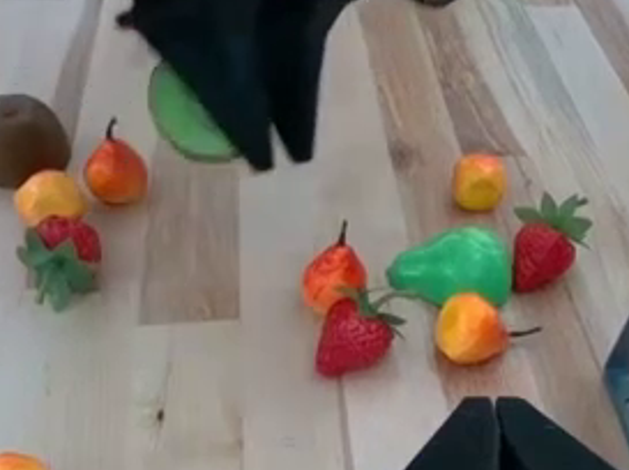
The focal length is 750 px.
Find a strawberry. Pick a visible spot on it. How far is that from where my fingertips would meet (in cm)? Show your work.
Where the fingertips would meet: at (497, 428), depth: about 10.9 cm
Strawberry: at (544, 252), depth: about 37.0 cm
Ahead = object depth - fingertip depth = 37.0 - 10.9 = 26.1 cm
Right of the fingertips: about 4.8 cm
Down from the fingertips: about -4.3 cm
Total distance = sqrt(ahead^2 + right^2 + down^2) = sqrt(26.1^2 + 4.8^2 + (-4.3)^2) = 26.9 cm
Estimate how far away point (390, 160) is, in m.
0.439
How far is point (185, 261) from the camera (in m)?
0.369
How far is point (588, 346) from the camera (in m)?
0.362
